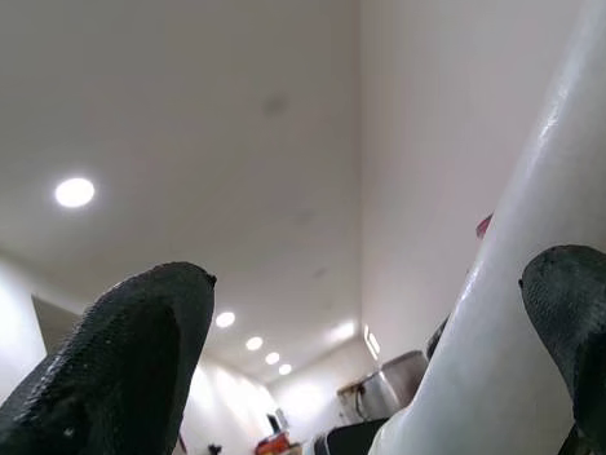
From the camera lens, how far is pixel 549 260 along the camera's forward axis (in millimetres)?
93

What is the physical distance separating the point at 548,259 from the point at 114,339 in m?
0.075

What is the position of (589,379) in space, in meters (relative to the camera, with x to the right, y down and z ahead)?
(0.043, 0.023, 0.076)

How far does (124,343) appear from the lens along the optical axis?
0.070 metres

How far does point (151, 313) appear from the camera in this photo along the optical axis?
75mm

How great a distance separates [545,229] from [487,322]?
0.084ft

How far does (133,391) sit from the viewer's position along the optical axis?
7.0cm

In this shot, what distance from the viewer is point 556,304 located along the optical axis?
0.087m

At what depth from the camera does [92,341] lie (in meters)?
0.069

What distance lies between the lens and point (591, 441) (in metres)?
0.080

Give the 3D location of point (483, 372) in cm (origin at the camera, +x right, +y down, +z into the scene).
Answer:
(4.4, 3.6, 12.6)

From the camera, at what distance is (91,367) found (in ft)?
0.218

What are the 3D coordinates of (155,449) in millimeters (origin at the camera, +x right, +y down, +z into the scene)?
(-21, 31, 75)

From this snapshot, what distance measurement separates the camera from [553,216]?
11.2 cm
